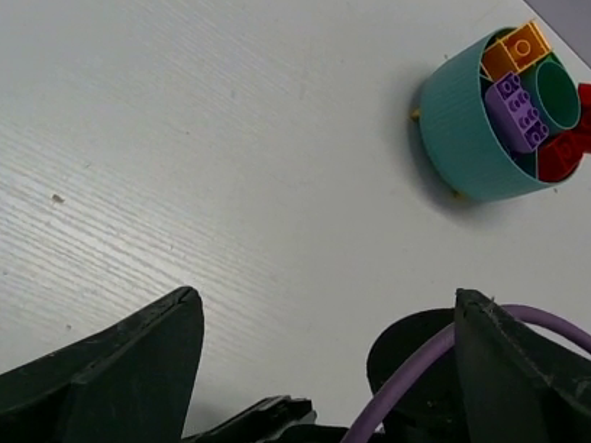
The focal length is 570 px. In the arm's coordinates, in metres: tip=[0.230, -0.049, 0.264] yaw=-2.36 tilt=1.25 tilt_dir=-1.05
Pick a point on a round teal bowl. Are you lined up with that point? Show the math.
Round teal bowl: at (468, 158)
Going straight down, the gripper lands at: (86, 354)
Error right in the image ≈ 0.275 m
Error up in the image ≈ 0.176 m
Image right, in the arm's axes = (cos(yaw), sin(yaw)) = (cos(-2.36), sin(-2.36)) = (-0.710, -0.704)
Image up, in the arm's axes = (-sin(yaw), cos(yaw)) = (0.704, -0.710)
Move = error right × image right + error up × image up = 0.275 × (-0.710, -0.704) + 0.176 × (0.704, -0.710) = (-0.071, -0.319) m
New position = tip + move = (0.230, -0.049) + (-0.071, -0.319) = (0.159, -0.368) m
Length of the move = √((-0.071)² + (-0.319)²) = 0.327 m
Lined up (within 0.02 m)? 0.327 ≥ 0.02, so no
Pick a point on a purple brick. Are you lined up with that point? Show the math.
Purple brick: at (517, 123)
Going straight down, the gripper lands at: (86, 354)
Error right in the image ≈ 0.276 m
Error up in the image ≈ 0.188 m
Image right, in the arm's axes = (cos(yaw), sin(yaw)) = (cos(-2.36), sin(-2.36)) = (-0.710, -0.704)
Image up, in the arm's axes = (-sin(yaw), cos(yaw)) = (0.704, -0.710)
Move = error right × image right + error up × image up = 0.276 × (-0.710, -0.704) + 0.188 × (0.704, -0.710) = (-0.064, -0.328) m
New position = tip + move = (0.230, -0.049) + (-0.064, -0.328) = (0.166, -0.377) m
Length of the move = √((-0.064)² + (-0.328)²) = 0.334 m
Lined up (within 0.02 m)? 0.334 ≥ 0.02, so no
